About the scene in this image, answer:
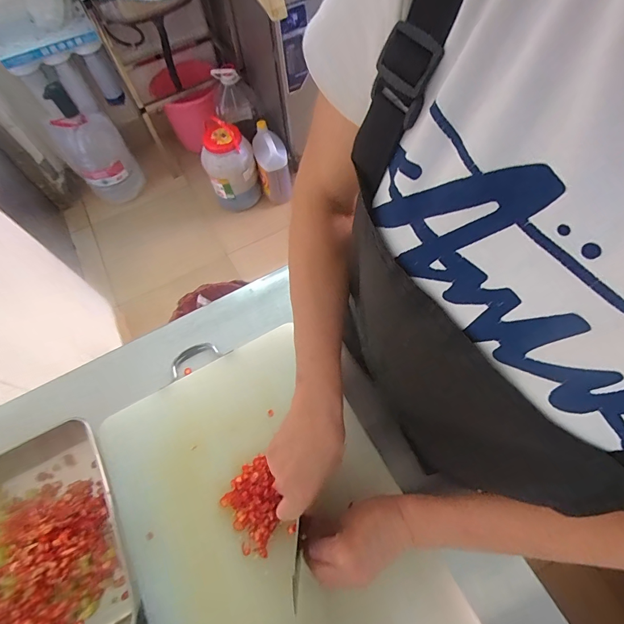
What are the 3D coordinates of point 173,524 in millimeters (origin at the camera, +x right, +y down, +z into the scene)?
(-172, 262, 450)

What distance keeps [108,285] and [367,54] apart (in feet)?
5.108

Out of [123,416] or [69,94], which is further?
[69,94]

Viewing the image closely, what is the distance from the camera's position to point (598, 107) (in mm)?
119

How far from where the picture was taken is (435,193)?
0.164 m

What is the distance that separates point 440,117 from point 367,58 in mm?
76

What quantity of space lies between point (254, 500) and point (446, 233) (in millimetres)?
402

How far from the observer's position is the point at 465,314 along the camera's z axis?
0.172 m

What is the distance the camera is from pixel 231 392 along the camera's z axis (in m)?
0.517

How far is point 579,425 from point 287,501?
283 mm

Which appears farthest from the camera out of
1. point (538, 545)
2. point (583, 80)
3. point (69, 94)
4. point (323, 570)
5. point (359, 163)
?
point (69, 94)

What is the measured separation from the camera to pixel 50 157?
1.593 m

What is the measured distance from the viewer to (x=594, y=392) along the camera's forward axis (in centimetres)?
14.5

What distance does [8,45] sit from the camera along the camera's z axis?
1296 mm

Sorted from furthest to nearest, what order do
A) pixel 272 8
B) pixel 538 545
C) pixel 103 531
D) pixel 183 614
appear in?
pixel 272 8
pixel 103 531
pixel 183 614
pixel 538 545

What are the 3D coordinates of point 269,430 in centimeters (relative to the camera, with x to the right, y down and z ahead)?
(-5.9, 16.6, 51.1)

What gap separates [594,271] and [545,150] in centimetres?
4.9

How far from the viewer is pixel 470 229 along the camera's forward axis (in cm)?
15.9

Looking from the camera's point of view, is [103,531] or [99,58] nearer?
[103,531]

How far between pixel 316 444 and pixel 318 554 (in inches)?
4.68

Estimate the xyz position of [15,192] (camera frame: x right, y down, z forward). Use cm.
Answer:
(-123.3, -49.8, 151.5)

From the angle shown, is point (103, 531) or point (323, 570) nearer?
point (323, 570)

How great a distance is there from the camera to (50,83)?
1.357m
